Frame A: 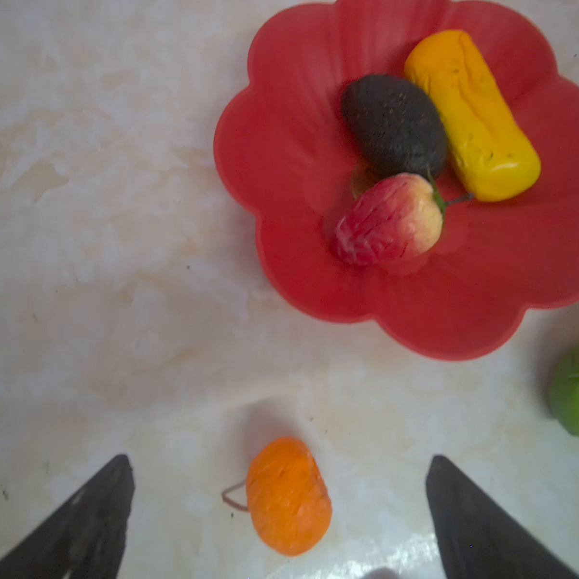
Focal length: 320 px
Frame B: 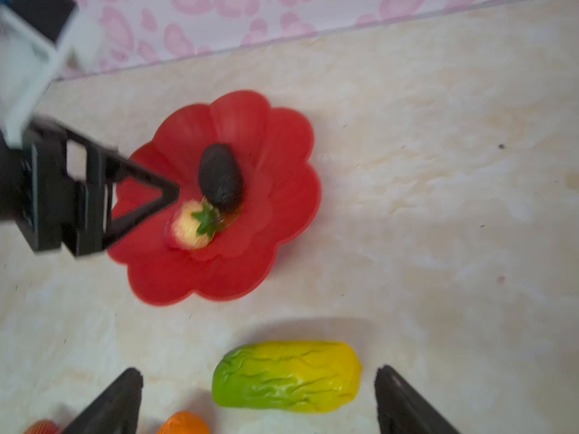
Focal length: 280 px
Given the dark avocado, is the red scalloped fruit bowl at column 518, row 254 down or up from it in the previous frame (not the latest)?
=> down
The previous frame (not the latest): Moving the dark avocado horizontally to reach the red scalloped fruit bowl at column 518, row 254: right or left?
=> right
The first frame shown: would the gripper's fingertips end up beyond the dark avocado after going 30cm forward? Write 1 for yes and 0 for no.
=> 1
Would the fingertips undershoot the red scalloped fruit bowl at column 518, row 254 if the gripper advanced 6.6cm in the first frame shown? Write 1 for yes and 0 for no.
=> 1
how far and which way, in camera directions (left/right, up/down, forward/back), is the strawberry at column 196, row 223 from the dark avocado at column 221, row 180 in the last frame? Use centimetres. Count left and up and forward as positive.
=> (+2.4, -4.4, -1.4)
